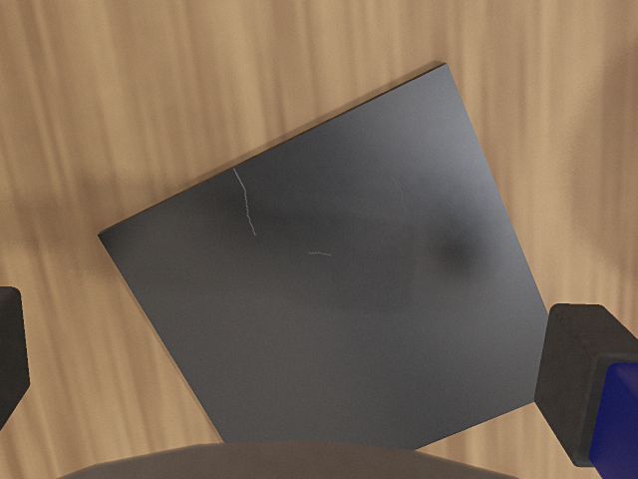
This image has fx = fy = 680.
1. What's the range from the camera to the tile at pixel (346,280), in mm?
171 millimetres.
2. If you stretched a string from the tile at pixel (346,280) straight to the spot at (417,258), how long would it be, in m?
0.018 metres.
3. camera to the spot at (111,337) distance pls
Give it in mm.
176 millimetres.
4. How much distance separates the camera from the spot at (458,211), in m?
0.167 metres.
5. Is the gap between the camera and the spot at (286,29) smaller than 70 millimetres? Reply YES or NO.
NO.
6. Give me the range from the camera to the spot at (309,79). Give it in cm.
15.8 centimetres.
